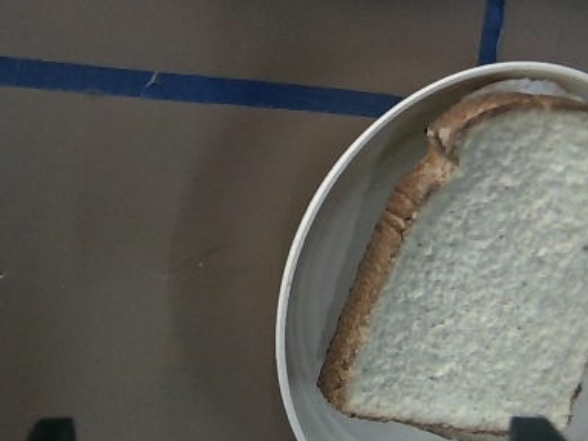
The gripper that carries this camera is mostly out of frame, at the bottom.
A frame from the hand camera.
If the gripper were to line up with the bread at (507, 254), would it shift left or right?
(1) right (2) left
(1)
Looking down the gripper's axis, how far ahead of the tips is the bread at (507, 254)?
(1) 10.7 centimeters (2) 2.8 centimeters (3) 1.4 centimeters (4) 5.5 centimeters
(1)
